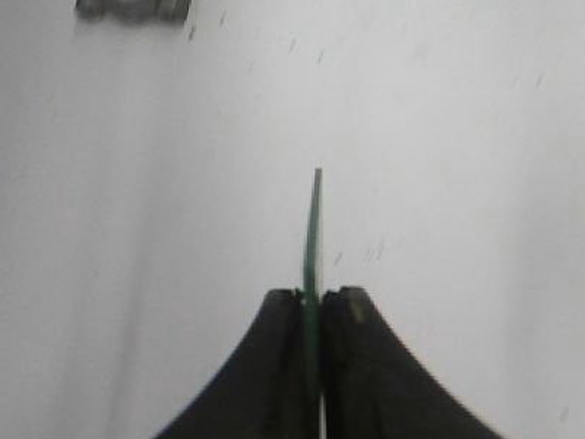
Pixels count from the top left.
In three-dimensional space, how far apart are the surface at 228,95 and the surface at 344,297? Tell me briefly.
Measured point to point, the surface at 228,95 and the surface at 344,297 are 20.8 cm apart.
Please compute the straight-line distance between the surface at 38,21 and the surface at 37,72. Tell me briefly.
The surface at 37,72 lies at a distance from the surface at 38,21 of about 2.7 cm.
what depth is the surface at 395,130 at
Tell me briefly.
The z-distance from the camera to the surface at 395,130 is 28.9 cm.
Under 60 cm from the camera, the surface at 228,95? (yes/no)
Yes.
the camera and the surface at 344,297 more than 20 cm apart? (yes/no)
No.
